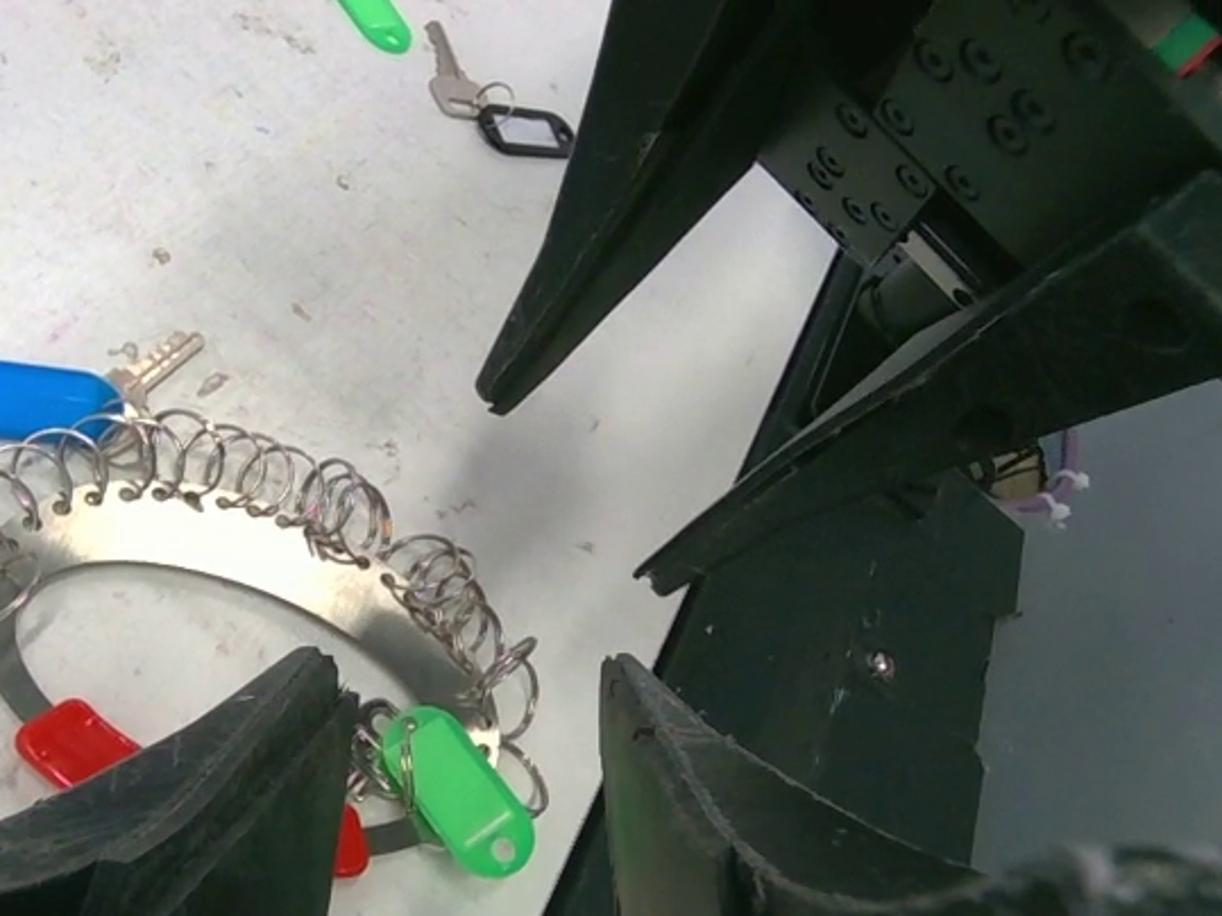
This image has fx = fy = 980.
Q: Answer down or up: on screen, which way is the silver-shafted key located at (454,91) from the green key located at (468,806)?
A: up
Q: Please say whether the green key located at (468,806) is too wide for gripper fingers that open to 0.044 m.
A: No
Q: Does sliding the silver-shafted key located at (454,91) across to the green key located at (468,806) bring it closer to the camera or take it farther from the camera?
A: closer
